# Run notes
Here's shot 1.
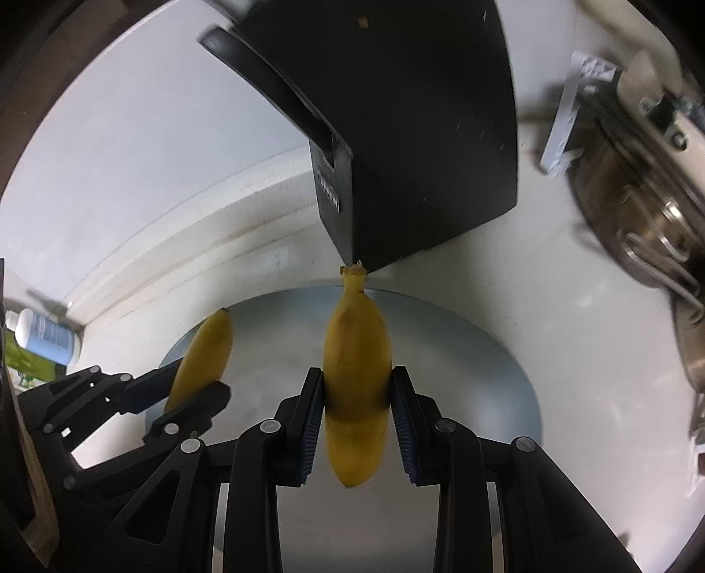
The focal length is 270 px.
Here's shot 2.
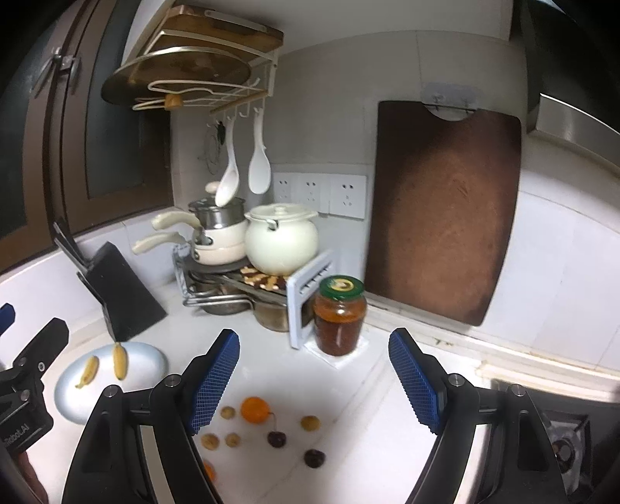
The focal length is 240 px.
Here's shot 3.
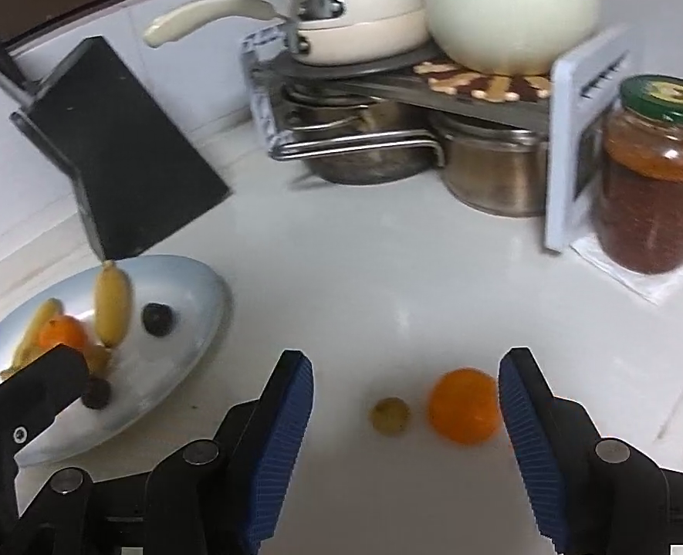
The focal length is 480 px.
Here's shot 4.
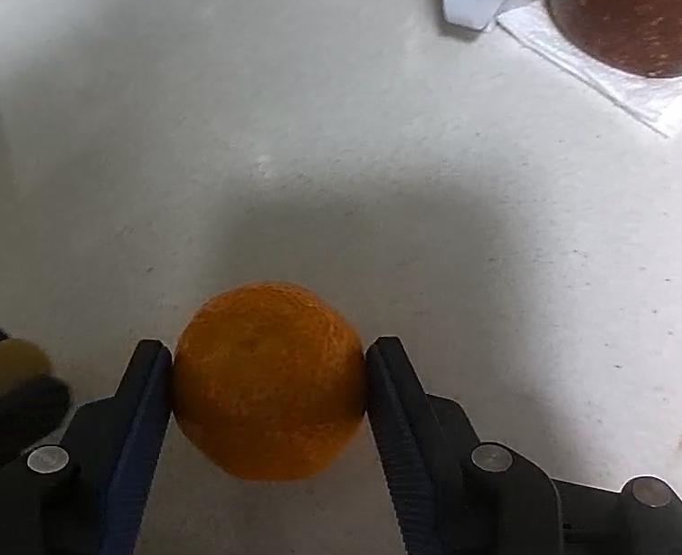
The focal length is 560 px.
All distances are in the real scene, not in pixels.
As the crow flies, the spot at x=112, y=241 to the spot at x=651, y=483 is 0.186 m.
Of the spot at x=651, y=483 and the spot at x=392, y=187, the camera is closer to the spot at x=651, y=483.
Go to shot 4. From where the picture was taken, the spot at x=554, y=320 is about 0.160 m away.
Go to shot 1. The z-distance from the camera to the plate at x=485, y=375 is 0.162 m.
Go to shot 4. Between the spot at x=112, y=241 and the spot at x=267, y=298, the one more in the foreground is the spot at x=267, y=298.
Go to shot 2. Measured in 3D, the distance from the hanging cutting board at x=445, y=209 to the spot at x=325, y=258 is 0.258 m.
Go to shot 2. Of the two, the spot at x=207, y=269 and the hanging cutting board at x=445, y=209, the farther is the spot at x=207, y=269.
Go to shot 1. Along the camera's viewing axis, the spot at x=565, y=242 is 0.207 m out.
